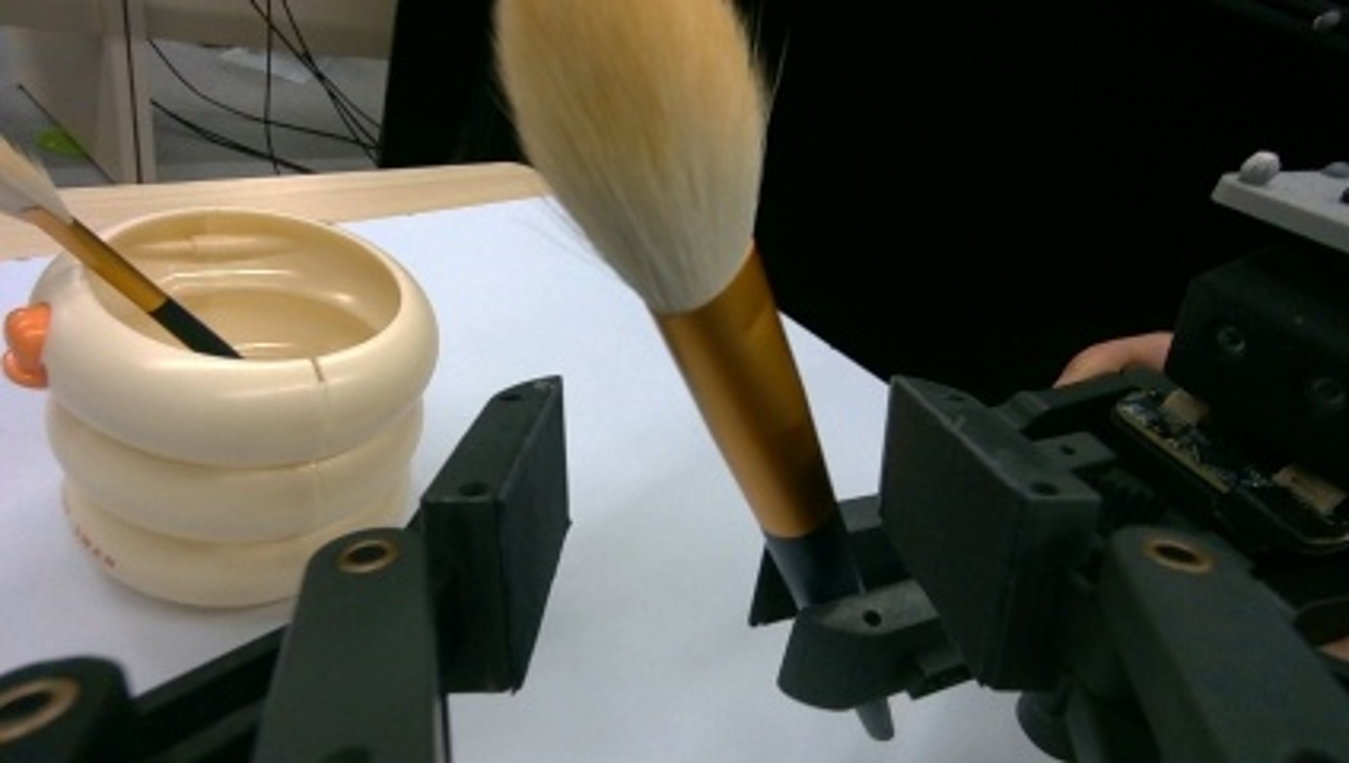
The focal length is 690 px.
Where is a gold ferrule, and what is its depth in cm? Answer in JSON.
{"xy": [723, 338], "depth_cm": 7.6}
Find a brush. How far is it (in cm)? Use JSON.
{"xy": [634, 87], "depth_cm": 5.4}
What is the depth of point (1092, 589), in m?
0.068
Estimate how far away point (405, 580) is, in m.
0.063
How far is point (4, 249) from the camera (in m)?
0.329
